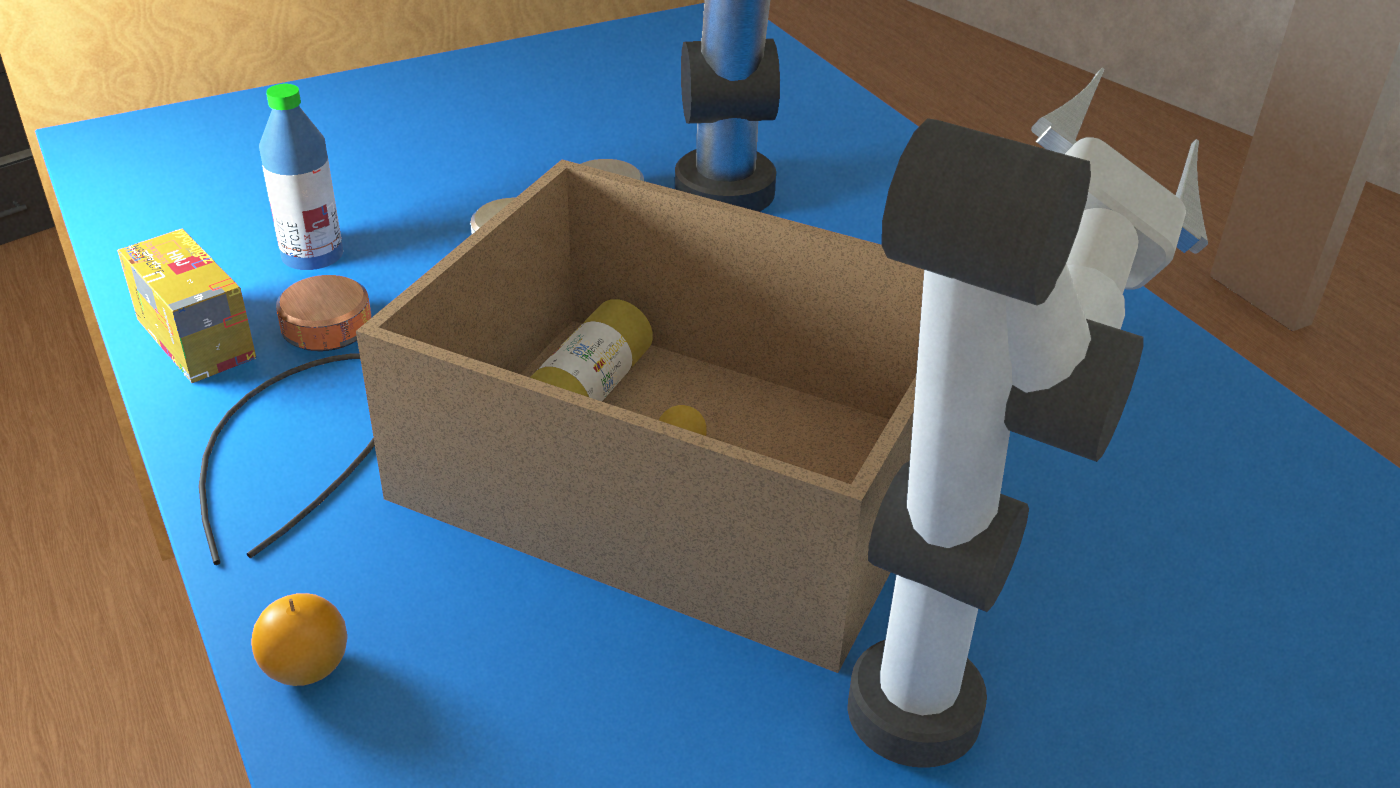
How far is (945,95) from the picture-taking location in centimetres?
334.1

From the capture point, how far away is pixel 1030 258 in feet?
1.967

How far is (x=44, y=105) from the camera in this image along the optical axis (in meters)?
1.571

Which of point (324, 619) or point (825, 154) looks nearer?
point (324, 619)

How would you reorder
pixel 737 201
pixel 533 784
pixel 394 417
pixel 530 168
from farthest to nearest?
pixel 530 168
pixel 737 201
pixel 394 417
pixel 533 784

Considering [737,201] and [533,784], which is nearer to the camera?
[533,784]

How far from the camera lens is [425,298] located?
3.429 feet

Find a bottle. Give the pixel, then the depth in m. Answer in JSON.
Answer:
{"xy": [299, 184], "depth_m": 1.301}

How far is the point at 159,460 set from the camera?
1.129 meters

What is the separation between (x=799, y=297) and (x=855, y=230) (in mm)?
314

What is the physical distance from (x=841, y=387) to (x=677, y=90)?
0.656 metres

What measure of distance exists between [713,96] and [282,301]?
478 millimetres

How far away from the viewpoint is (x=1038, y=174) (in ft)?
1.970

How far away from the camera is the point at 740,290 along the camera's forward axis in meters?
1.184

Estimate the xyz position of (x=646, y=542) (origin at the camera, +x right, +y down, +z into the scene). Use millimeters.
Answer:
(-39, 109, 980)

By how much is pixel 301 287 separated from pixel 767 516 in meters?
0.591

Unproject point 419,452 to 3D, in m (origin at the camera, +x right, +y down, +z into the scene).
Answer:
(-0.218, 0.046, 1.041)

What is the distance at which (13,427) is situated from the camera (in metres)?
2.257
